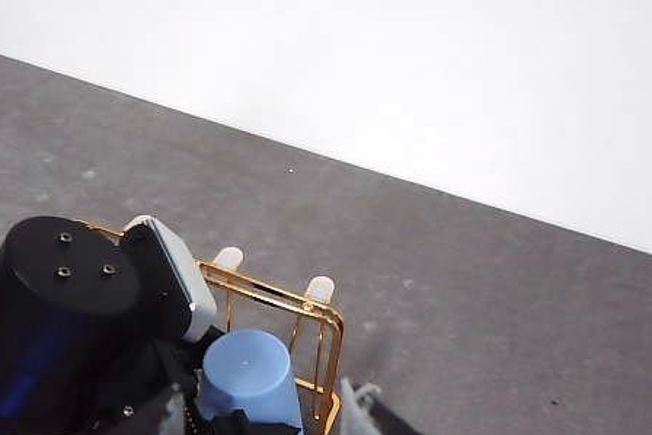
**Question:** how far left or right do the fingers have to go to be in line with the pale blue cup near (248,376)
Measure in centimeters. Count right as positive.
**Answer:** -1.1

**Question:** What depth does the camera see the pale blue cup near (248,376) at, in centimeters?
**Answer:** 30.9

